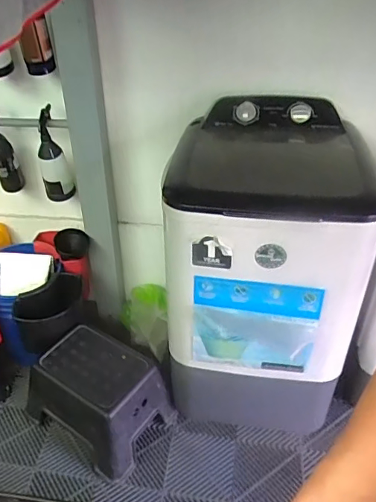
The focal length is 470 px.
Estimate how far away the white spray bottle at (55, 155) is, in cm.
151.0
